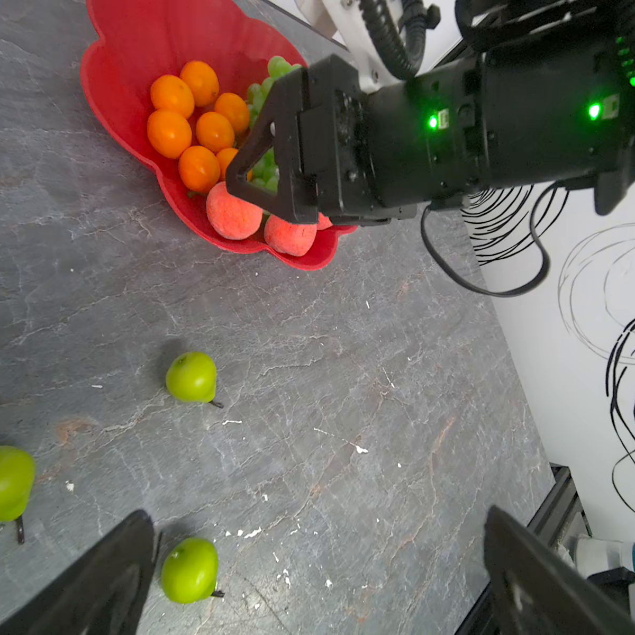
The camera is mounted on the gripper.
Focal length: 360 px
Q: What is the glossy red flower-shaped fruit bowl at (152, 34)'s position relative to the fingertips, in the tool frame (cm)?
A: 13.1 left, 15.3 up, 29.4 forward
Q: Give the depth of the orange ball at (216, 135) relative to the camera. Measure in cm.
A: 30.1
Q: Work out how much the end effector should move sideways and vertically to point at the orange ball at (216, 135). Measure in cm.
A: 8.5 left, 8.5 up
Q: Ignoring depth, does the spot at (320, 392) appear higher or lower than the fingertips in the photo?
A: higher
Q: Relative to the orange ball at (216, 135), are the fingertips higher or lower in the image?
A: lower
